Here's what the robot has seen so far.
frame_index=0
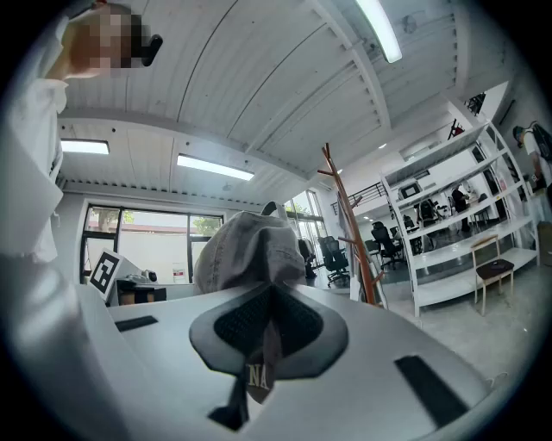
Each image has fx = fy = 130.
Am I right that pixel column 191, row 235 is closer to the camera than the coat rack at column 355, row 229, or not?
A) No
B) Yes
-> A
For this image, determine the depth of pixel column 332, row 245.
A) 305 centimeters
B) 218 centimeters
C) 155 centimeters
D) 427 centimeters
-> A
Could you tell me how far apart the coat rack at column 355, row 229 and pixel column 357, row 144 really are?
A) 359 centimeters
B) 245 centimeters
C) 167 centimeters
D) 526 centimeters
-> B
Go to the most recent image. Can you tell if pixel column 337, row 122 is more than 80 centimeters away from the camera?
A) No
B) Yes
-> B
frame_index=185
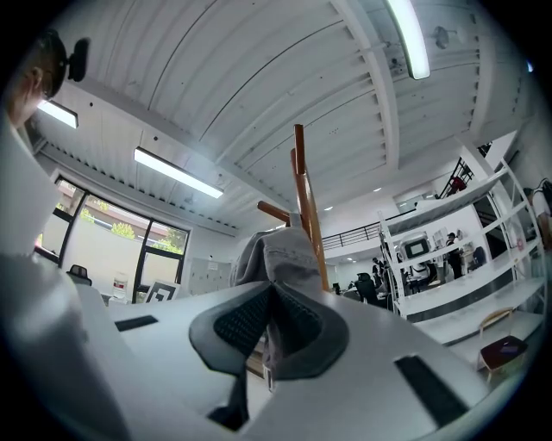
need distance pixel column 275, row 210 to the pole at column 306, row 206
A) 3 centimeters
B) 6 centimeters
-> B
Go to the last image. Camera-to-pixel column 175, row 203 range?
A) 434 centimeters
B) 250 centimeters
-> B
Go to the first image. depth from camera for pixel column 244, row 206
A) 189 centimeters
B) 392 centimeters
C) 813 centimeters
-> B
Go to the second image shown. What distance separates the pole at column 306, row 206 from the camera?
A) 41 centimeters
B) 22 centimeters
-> B
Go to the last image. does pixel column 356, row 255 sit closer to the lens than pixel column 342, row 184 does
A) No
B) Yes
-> A
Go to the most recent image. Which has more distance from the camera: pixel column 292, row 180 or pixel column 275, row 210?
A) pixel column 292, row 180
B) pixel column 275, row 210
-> A
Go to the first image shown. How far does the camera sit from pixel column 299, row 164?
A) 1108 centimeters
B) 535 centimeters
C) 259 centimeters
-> C
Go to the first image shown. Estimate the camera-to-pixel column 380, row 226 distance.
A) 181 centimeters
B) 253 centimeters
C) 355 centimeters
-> B
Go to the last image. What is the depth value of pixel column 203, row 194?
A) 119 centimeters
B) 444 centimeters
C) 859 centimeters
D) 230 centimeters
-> D
